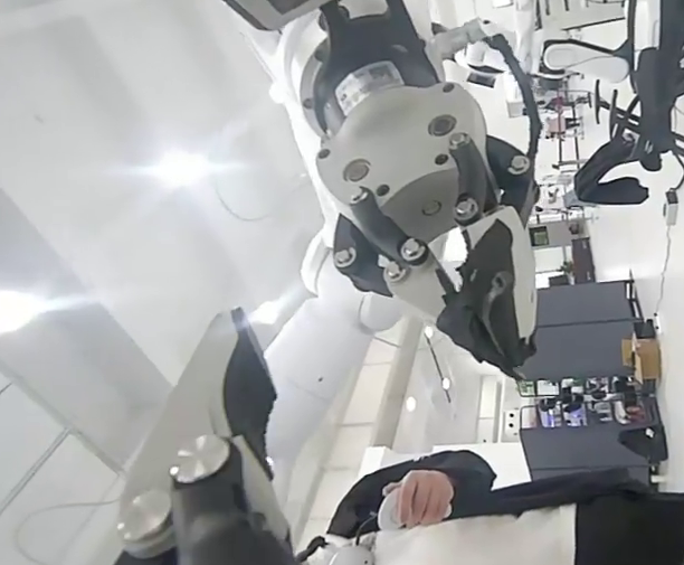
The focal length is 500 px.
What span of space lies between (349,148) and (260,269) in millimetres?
5759

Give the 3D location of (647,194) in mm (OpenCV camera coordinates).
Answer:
(1435, -422, 2050)

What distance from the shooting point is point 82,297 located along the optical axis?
16.216ft

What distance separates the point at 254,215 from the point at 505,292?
5.806m

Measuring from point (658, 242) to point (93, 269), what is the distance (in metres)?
4.710

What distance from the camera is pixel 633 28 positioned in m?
2.296

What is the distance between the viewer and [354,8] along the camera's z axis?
20.3 cm

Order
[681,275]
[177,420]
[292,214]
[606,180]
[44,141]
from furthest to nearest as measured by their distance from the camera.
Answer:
[292,214], [44,141], [681,275], [606,180], [177,420]

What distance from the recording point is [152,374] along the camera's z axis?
522.7cm

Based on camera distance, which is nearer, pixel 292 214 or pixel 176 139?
pixel 176 139

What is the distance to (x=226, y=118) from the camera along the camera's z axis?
5.668 m

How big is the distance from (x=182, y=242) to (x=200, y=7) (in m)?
2.355

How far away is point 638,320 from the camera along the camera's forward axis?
4.143 meters

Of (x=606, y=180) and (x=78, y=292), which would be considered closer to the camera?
(x=606, y=180)

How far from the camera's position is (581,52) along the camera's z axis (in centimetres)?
256.8

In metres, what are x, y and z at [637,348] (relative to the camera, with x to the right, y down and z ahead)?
(2.638, 0.604, 3.940)

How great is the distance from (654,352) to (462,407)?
2712mm

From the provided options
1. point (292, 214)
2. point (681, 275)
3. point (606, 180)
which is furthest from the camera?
point (292, 214)

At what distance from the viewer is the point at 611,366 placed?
4.290m

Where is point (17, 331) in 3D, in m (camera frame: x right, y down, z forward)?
(-2.351, 0.373, 4.781)

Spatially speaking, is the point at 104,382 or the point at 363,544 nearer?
the point at 363,544

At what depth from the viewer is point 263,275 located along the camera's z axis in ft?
19.519

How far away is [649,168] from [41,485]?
5.075 metres
